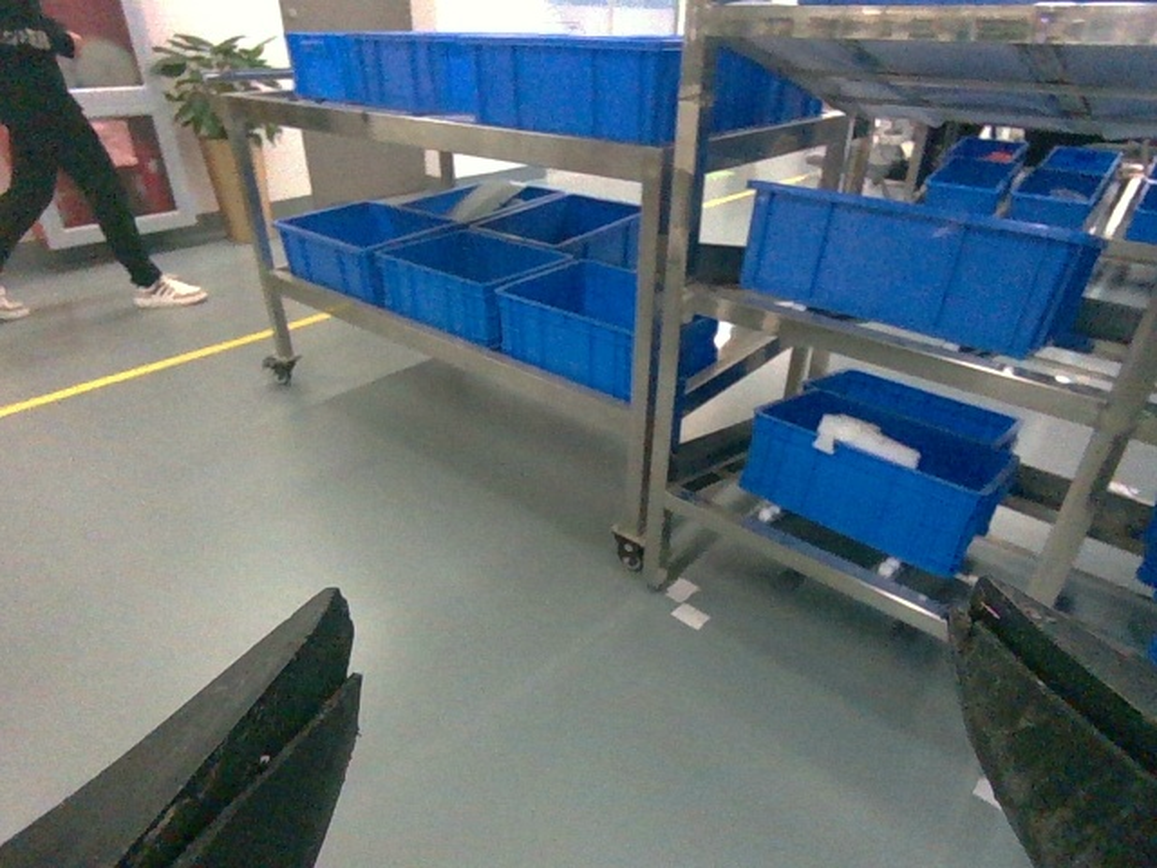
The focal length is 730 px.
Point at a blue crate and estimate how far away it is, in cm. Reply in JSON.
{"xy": [922, 516], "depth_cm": 122.8}
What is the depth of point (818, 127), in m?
1.562
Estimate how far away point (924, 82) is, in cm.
112.8
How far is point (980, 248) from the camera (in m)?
0.974
